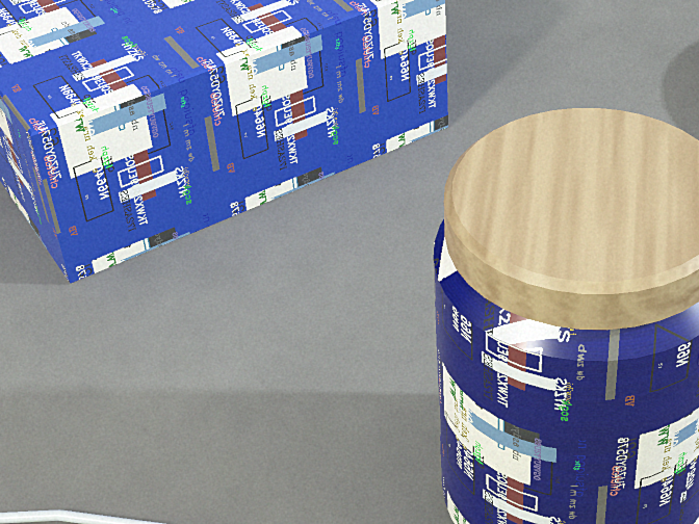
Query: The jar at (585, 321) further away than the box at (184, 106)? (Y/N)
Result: N.
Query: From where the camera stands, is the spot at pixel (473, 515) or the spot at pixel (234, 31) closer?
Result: The spot at pixel (473, 515).
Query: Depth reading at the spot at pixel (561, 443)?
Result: 34.5 cm.
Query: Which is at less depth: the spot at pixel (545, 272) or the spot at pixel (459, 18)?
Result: The spot at pixel (545, 272).
